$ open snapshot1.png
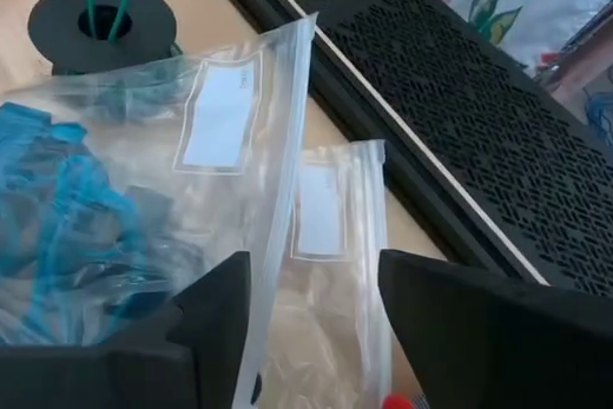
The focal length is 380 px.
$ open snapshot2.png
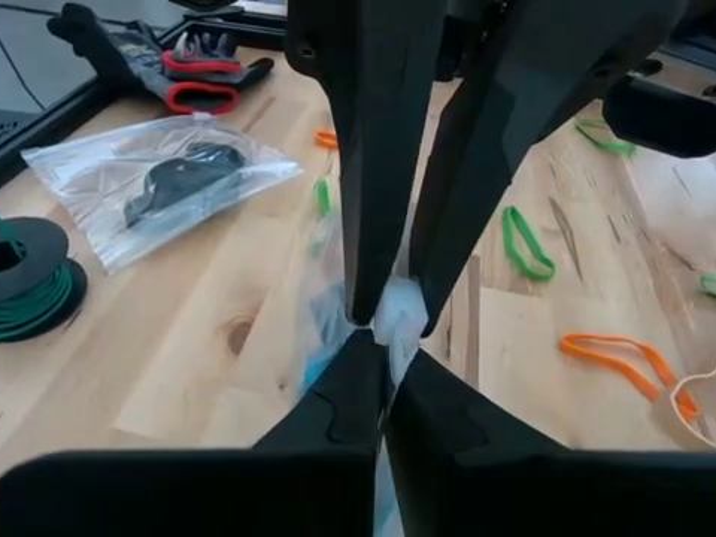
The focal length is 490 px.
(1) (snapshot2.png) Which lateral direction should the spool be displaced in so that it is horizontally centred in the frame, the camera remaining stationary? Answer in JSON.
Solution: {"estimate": "right"}
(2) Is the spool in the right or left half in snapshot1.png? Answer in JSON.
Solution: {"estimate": "left"}
